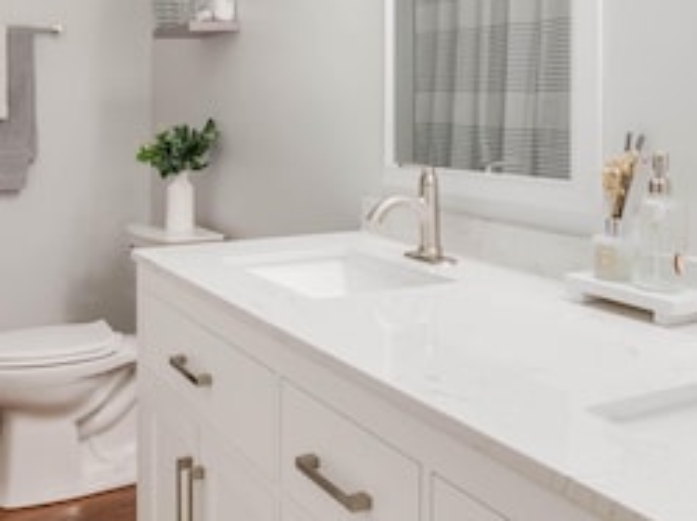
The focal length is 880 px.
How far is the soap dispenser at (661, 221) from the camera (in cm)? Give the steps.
Opposite edges: (659, 152), (659, 290)
Real size: about 19.9 cm
Size in pixels = 290 - 152 = 138 px
Depth = focal length * real size / size in pixels = 880 * 19.9 / 138 = 126.9 cm
